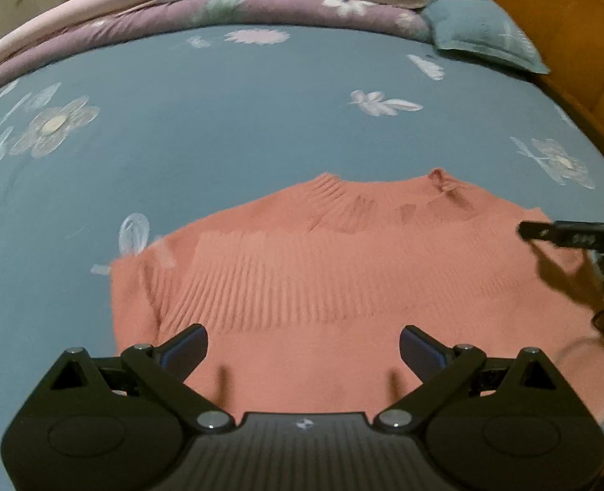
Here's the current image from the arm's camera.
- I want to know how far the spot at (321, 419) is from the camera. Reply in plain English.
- The spot at (321, 419) appears at a camera distance of 6.0 cm.
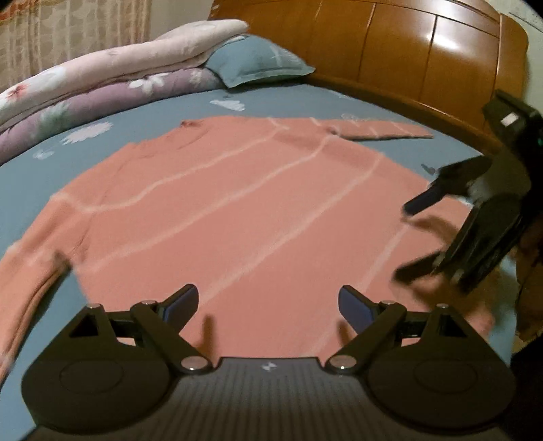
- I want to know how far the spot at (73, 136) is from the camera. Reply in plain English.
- The spot at (73, 136) appears at a camera distance of 46.9 cm.
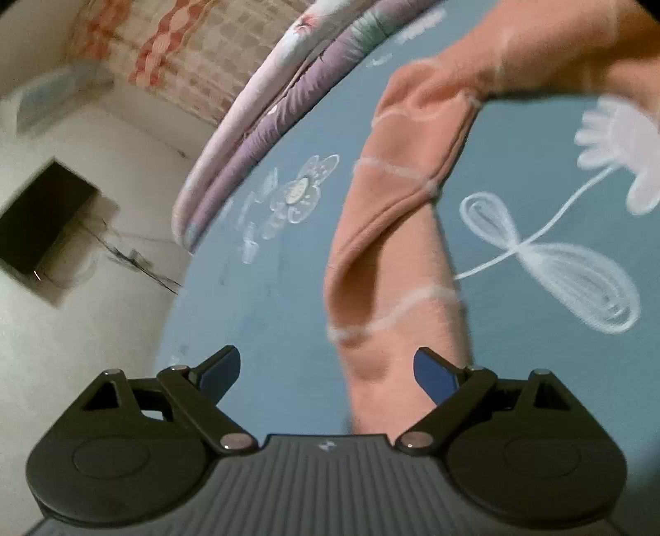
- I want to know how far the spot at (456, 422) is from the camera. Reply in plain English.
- The spot at (456, 422) appears at a camera distance of 6.6 cm.
